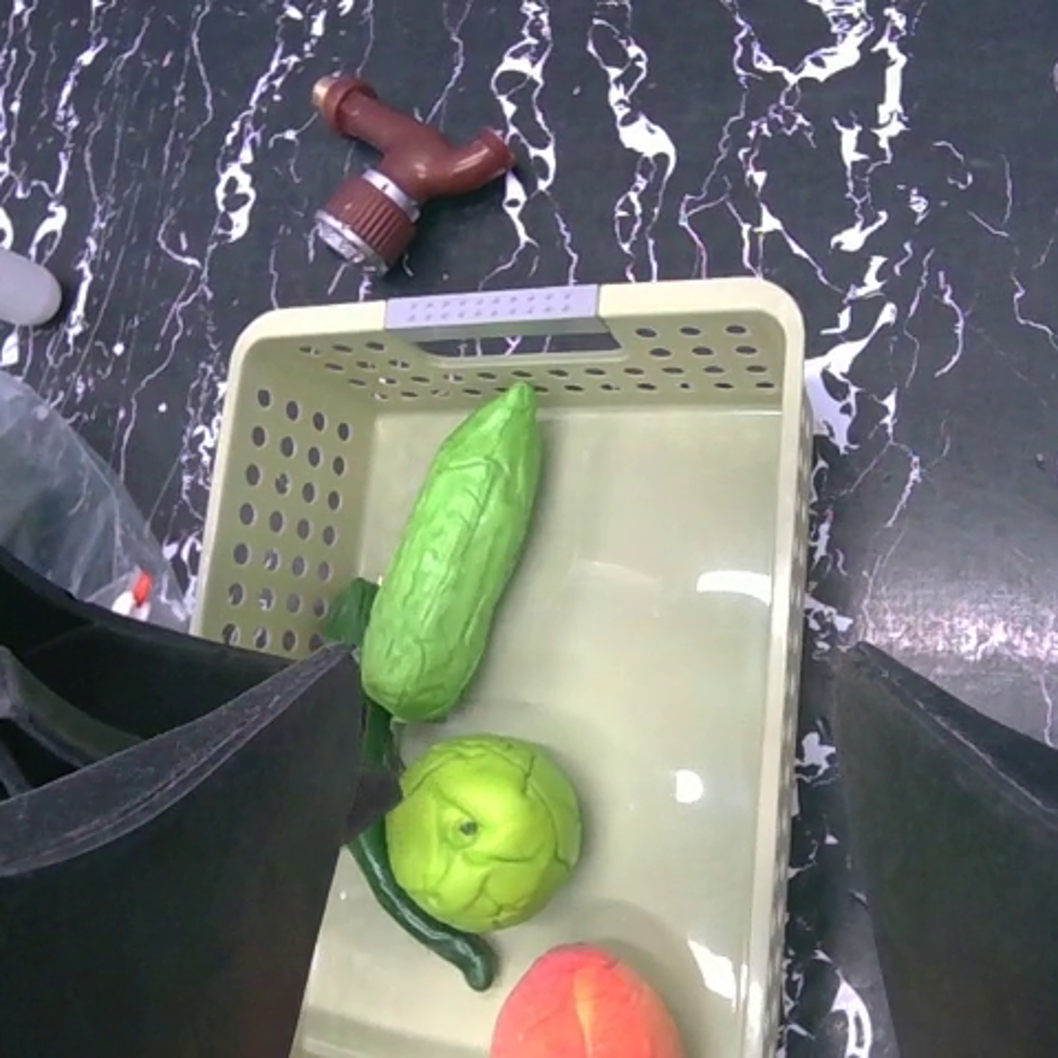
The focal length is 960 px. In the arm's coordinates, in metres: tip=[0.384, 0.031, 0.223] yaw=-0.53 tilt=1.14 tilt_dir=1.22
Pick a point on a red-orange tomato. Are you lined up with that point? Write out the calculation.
Red-orange tomato: pixel (587, 1003)
Where the gripper would land if it went straight down: (758, 703)
Offset right in the image ~ -0.065 m
Offset up in the image ~ -0.089 m
Image right, in the arm's axes = (cos(yaw), sin(yaw)) = (cos(-0.53), sin(-0.53)) = (0.863, -0.506)
Image up, in the arm's axes = (-sin(yaw), cos(yaw)) = (0.506, 0.863)
Move = offset right * image right + offset up * image up = -0.065 * (0.863, -0.506) + (-0.089) * (0.506, 0.863) = (-0.101, -0.044) m
Goal = tip + move = (0.384, 0.031) + (-0.101, -0.044) = (0.283, -0.013) m
Length of the move = sqrt((-0.101)**2 + (-0.044)**2) = 0.110 m
Lined up (within 0.02 m)? 0.110 >= 0.02, so no
